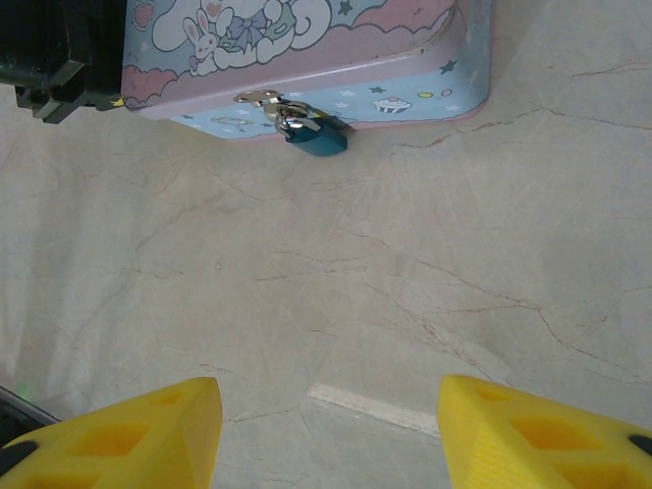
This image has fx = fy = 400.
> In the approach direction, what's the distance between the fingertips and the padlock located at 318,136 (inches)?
roughly 5.4 inches
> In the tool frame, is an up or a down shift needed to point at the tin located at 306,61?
up
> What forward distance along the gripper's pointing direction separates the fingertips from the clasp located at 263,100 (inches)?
roughly 4.6 inches
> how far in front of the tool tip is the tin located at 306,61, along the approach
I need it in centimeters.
roughly 9.5 centimeters
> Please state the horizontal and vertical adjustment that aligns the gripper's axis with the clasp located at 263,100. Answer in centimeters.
left 2.7 centimeters / up 5.2 centimeters
